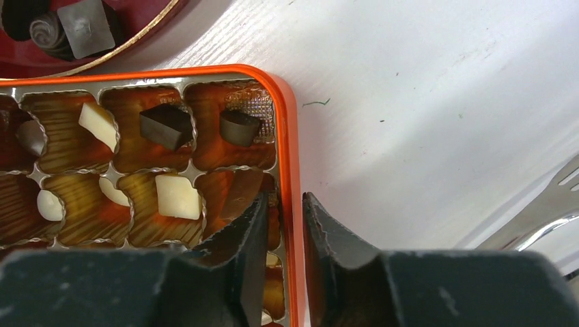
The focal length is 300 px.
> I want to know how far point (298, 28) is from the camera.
I'd estimate 170 millimeters.
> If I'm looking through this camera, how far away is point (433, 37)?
Close to 163 millimeters.
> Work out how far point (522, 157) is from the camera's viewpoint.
173 millimeters or so.
